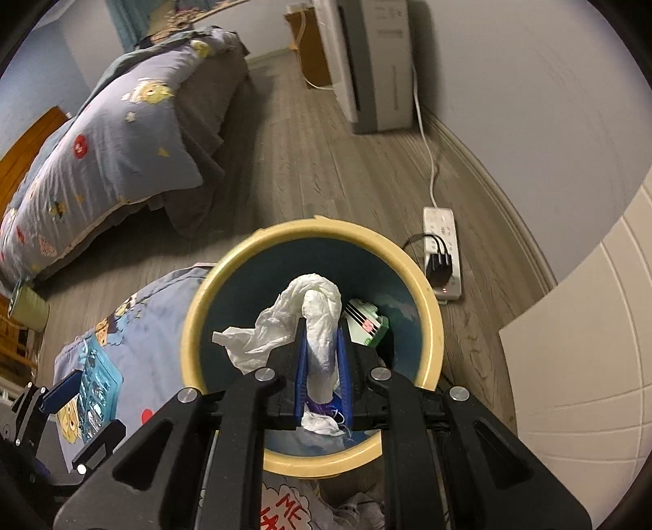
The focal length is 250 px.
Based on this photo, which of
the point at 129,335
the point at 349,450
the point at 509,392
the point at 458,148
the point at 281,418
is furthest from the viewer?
the point at 458,148

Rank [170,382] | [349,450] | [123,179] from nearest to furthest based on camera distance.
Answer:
[349,450], [170,382], [123,179]

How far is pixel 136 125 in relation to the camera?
0.399m

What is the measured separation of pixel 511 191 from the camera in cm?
44.4

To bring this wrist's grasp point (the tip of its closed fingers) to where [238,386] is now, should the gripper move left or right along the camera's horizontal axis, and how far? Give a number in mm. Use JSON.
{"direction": "left", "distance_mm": 27}

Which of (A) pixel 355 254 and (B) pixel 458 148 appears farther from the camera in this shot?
(B) pixel 458 148

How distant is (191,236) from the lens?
0.704 metres

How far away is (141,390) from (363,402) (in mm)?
337

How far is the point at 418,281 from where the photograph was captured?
220 millimetres

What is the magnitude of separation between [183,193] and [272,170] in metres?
0.302

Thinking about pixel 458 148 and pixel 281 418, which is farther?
pixel 458 148

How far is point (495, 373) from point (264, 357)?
0.466 meters

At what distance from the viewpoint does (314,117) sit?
3.108 feet

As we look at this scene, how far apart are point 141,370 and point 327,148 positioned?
2.683 ft

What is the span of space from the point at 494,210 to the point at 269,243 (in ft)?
1.856

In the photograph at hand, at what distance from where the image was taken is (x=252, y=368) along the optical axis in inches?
4.99

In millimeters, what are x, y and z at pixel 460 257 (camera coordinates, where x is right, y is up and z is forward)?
(310, 23, 505)

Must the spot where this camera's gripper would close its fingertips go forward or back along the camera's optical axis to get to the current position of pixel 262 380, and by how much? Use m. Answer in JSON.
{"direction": "back", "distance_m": 0.057}

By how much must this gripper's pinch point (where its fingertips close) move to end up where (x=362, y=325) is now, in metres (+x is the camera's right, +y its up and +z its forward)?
(0.055, -0.046, 0.214)

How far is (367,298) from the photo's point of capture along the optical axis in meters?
0.351

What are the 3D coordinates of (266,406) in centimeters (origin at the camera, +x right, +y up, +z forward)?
(-1.7, -4.2, 6.5)

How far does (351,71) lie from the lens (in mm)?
605

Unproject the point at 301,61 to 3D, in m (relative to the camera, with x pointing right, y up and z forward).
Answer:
(-0.113, 1.099, 1.003)

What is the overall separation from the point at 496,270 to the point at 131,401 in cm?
72.6

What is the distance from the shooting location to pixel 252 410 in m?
0.059

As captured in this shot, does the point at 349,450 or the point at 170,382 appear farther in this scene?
the point at 170,382

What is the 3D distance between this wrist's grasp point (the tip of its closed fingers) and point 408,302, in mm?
142
